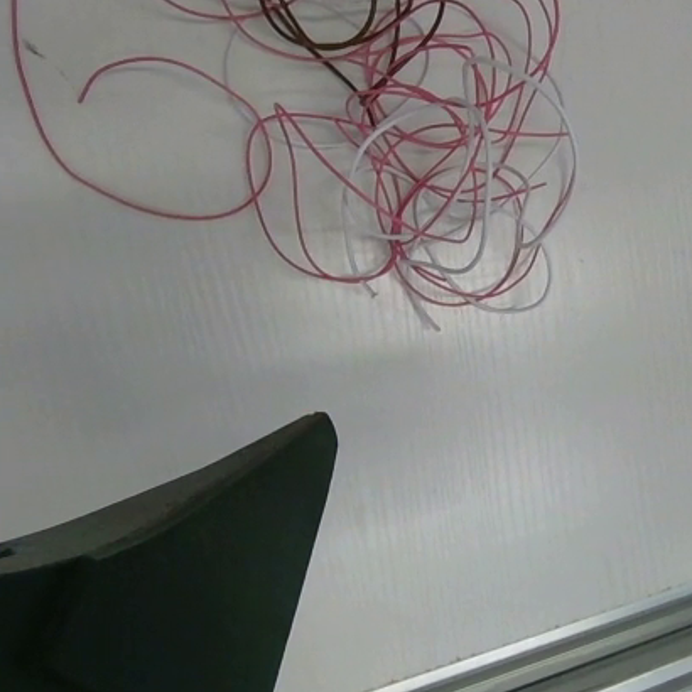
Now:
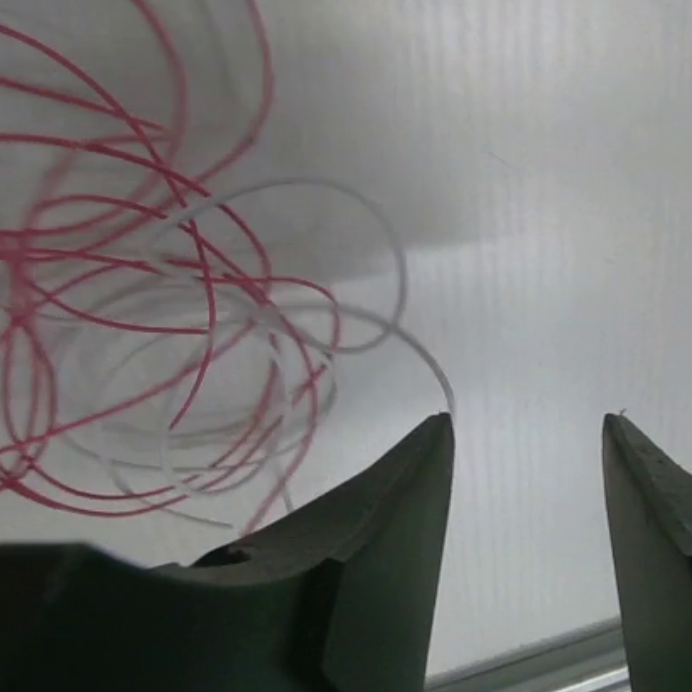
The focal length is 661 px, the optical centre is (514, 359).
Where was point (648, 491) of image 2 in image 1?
on the gripper
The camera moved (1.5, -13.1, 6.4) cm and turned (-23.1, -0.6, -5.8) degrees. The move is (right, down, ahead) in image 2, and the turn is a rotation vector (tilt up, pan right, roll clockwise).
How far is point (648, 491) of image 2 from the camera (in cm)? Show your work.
Match in image 1: it moves with the camera, so can't triangulate
Depth ≈ 9.5 cm
